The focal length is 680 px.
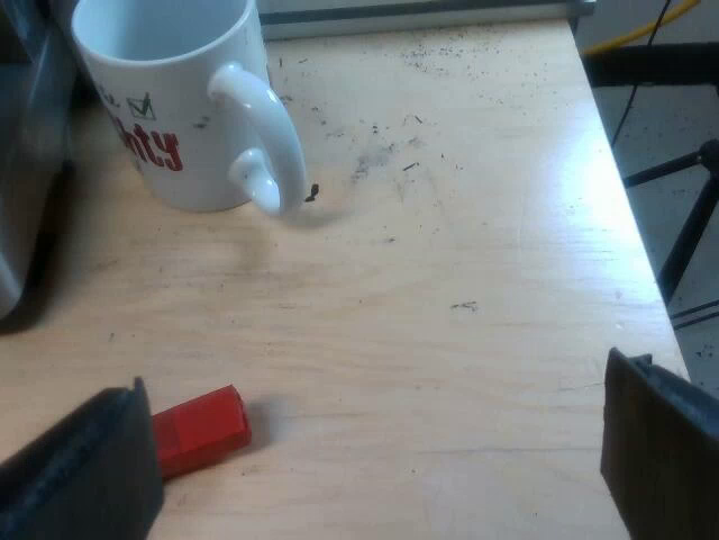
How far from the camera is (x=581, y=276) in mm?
328

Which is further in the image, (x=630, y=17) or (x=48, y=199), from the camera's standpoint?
(x=630, y=17)

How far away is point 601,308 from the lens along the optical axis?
31.7 cm

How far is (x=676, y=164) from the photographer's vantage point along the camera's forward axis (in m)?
0.981

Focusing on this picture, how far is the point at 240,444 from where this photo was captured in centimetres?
27.4

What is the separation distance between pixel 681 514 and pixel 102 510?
2.95 inches

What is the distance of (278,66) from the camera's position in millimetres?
429

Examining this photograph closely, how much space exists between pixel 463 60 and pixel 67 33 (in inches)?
9.04

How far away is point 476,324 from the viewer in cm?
31.6

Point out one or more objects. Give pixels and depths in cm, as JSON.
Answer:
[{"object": "handle", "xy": [202, 431], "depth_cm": 26.4}]

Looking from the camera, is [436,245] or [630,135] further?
[630,135]

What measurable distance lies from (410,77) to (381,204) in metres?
0.103

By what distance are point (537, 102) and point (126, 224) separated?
9.41 inches

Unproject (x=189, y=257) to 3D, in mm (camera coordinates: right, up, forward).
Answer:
(-91, 13, 347)

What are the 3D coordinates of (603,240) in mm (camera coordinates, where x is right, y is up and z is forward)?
(115, 21, 340)

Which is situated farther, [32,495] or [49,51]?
[49,51]

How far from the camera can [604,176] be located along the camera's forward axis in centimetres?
36.4

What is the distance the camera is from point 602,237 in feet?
1.118
